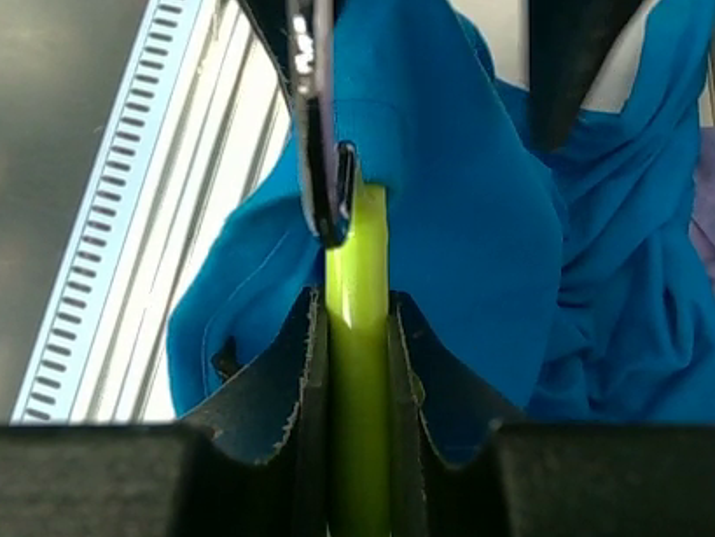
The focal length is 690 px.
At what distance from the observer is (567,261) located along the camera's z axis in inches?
16.25

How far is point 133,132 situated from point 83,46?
0.258 ft

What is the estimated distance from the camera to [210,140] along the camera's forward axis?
47.2 centimetres

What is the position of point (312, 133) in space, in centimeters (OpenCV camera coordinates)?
(-0.6, -1.8, 9.0)

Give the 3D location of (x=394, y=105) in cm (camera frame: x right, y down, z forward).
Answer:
(0.7, -3.2, 13.3)

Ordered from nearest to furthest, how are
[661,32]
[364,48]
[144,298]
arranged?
[364,48] < [661,32] < [144,298]

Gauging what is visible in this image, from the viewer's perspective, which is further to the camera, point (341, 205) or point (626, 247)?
point (626, 247)

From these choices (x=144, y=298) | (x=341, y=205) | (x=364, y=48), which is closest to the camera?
(x=341, y=205)

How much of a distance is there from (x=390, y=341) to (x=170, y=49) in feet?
1.40

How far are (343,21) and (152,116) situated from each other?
37.6 cm

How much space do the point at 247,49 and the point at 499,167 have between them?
0.33 meters

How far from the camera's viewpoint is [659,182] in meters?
0.40

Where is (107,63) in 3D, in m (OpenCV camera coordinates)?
(-0.180, -0.148, 0.486)

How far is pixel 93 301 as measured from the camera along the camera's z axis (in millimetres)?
472

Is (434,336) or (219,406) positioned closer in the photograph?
(219,406)

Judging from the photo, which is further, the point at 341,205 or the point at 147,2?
the point at 147,2

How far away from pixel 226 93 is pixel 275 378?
0.41 metres

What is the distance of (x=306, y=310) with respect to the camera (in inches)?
5.12

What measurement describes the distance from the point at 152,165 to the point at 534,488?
18.64 inches

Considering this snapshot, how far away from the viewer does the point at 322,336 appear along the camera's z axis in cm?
11.7

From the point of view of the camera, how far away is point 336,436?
12.0 cm

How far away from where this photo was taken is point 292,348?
10.9 centimetres

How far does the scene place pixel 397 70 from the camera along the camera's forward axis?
0.14m
